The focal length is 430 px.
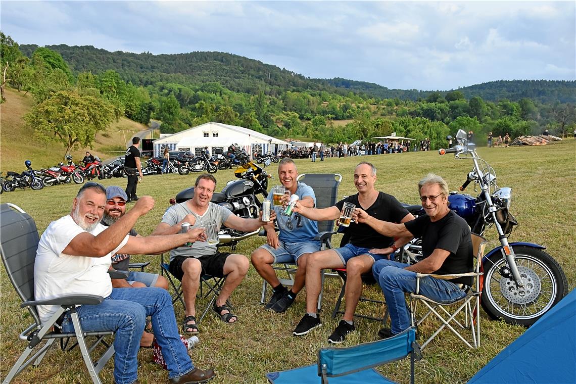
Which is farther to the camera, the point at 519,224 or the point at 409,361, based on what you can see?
the point at 519,224

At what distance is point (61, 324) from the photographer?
2.52 meters

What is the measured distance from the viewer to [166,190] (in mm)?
13523

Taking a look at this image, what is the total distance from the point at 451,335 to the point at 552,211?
527cm

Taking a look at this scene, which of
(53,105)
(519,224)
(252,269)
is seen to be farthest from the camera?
(53,105)

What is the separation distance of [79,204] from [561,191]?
9684 millimetres

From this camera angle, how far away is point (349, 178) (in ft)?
50.1

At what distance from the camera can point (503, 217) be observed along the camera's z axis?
3436 mm

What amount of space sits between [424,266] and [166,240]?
1829mm

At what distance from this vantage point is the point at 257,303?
4137 mm

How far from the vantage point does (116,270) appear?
3.34 metres

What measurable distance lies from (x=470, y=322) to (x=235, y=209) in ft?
13.2

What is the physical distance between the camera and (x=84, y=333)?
247 centimetres

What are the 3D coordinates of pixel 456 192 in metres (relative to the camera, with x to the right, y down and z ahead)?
(1.53, 0.01, 3.95)

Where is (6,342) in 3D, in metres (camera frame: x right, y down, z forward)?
(-2.24, 1.20, 3.45)

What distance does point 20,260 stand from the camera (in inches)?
99.6

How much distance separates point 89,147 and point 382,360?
47971 mm

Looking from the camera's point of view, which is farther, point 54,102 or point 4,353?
point 54,102

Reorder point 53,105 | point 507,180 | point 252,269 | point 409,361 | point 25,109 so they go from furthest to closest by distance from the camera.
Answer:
point 25,109, point 53,105, point 507,180, point 252,269, point 409,361

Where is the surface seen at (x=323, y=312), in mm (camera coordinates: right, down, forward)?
(318, 1072, 3873)

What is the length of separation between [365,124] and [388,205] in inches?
2757

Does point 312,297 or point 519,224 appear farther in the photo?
point 519,224

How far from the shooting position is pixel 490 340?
10.4 feet
